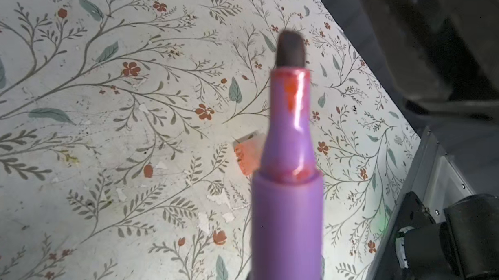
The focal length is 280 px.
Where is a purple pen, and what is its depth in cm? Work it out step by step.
Pixel: (287, 183)
Endpoints: (251, 201), (323, 202)
Size in the image = sqrt((323 - 251)**2 + (202 - 201)**2) = 72 px
Actual size ~ 1.3 cm
Depth = focal length * actual size / size in the image = 280 * 1.3 / 72 = 5.1 cm
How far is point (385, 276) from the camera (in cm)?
32.3
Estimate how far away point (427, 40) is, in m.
0.086
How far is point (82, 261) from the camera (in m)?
0.180
